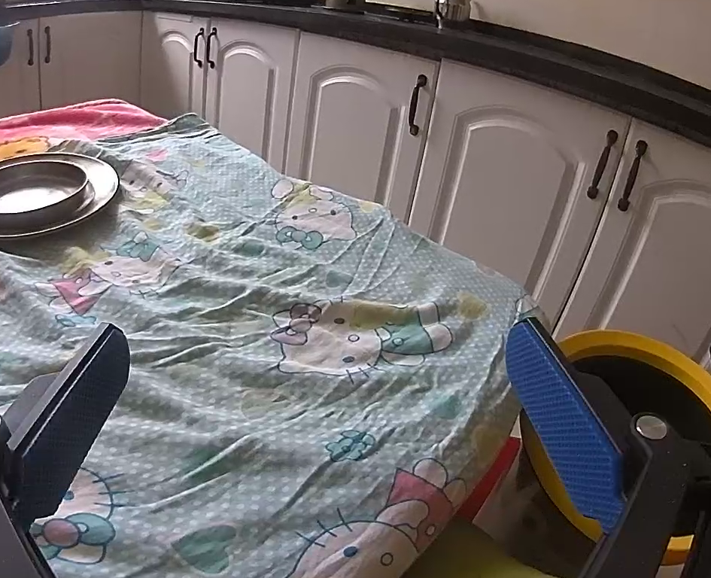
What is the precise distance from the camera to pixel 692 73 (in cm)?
91.4

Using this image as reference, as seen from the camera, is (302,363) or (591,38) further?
(591,38)

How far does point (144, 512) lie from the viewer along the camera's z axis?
19.0 cm

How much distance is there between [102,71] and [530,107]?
145.7 centimetres

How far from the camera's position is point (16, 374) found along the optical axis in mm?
228

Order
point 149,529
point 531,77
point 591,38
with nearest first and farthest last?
1. point 149,529
2. point 531,77
3. point 591,38

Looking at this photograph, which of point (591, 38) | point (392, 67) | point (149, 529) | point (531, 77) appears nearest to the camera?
point (149, 529)

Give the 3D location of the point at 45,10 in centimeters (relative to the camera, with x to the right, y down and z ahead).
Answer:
(-103.4, -88.8, 107.7)

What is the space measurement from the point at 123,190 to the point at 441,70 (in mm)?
669

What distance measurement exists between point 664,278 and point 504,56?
19.87 inches

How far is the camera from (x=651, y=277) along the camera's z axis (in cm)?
73.4

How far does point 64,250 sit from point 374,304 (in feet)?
0.860

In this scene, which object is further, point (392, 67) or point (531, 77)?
point (392, 67)

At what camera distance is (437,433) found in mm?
269

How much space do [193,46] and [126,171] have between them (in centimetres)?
105.5

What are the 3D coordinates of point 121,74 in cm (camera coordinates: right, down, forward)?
(-87.3, -77.5, 143.1)

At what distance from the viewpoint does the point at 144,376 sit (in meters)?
0.256

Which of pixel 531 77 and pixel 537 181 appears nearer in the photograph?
pixel 531 77

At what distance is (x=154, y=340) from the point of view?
284 mm

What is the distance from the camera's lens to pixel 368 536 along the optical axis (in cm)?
21.0

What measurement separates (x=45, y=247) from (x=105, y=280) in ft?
0.260

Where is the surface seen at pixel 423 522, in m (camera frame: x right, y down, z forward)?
(0.038, 0.127, 0.226)

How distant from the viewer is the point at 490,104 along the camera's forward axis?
0.807 meters
